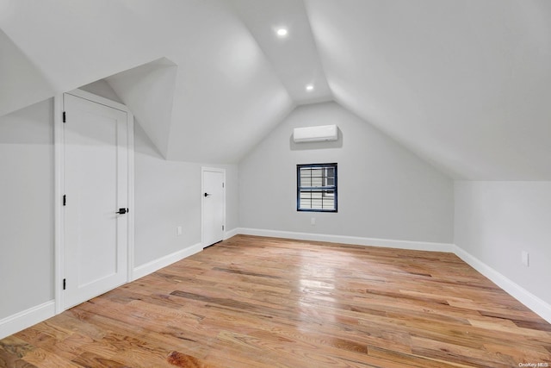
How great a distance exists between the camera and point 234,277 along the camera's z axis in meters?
2.78

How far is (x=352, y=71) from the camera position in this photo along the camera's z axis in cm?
254

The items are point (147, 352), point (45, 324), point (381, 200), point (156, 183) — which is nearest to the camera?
point (147, 352)

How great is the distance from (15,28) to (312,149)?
155 inches

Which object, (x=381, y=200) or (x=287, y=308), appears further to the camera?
(x=381, y=200)

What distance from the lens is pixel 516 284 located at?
2.26 m

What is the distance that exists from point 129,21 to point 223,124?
1.83 metres

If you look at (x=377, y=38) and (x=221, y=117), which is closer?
(x=377, y=38)

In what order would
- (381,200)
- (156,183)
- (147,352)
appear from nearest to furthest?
(147,352) < (156,183) < (381,200)

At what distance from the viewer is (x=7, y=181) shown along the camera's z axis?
167 centimetres

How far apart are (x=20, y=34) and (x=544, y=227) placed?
4271 millimetres

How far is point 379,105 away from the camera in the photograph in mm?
2896

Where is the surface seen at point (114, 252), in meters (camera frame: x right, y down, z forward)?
(-1.83, 0.78, 2.48)

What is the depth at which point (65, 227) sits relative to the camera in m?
2.02

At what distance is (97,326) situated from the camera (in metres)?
1.82

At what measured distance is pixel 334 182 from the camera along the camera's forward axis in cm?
439

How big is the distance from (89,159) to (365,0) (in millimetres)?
2769

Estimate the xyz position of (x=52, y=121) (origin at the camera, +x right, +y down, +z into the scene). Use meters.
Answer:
(-1.97, -0.55, 1.93)

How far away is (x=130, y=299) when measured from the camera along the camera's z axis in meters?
2.24

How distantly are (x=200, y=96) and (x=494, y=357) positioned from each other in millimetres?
3470

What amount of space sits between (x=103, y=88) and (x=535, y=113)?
3.59m

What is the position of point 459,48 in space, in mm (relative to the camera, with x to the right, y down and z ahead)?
(1036, -762, 1231)

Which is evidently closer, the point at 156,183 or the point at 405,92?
the point at 405,92
